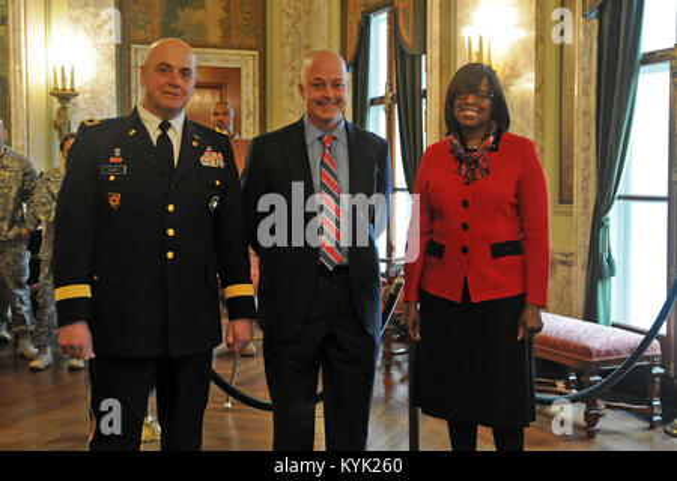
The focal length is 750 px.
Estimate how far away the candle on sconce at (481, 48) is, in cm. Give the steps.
Edge pixels: (480, 33), (480, 62)
True size ≈ 22.1 cm
Size in the image = 62 - 33 = 29 px
Depth = focal length * true size / size in the image = 750 * 22.1 / 29 = 571.6 cm
